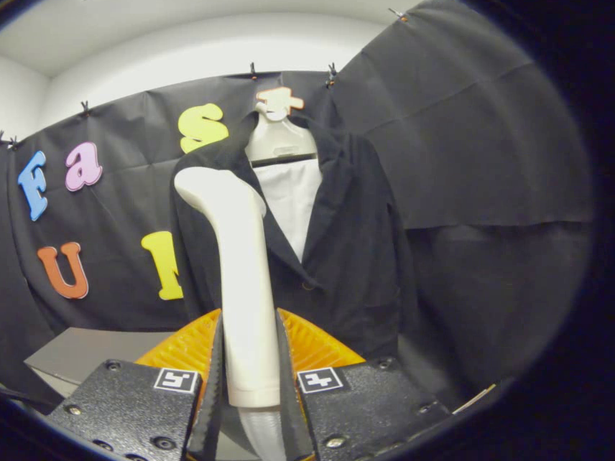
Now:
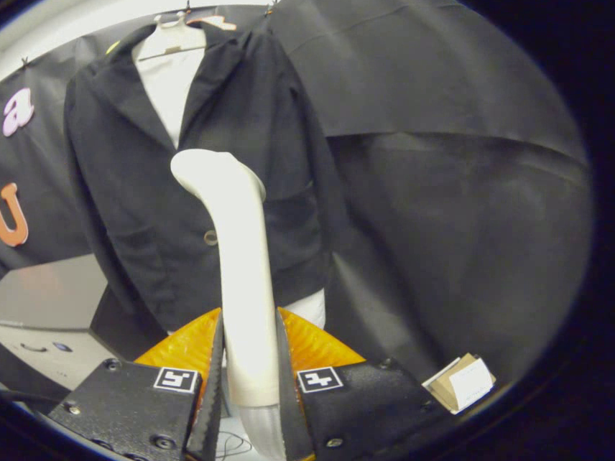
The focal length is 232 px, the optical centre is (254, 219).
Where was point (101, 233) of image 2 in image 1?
hidden
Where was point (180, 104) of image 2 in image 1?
[304, 227]
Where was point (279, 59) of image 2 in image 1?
[377, 172]
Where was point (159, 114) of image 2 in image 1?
[285, 236]
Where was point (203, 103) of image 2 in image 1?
[326, 228]
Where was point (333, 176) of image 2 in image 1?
[414, 278]
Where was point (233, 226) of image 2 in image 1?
moved
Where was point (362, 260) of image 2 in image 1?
[418, 332]
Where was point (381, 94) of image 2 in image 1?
[448, 189]
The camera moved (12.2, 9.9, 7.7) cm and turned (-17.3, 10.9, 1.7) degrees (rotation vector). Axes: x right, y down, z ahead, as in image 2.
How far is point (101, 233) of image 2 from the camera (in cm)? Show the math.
Match in image 1: hidden, so can't triangulate
Depth ≈ 33.8 cm
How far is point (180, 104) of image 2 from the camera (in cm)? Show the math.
Match in image 1: (304, 227)
Lens distortion: too large to triangulate
Depth ≈ 29.7 cm
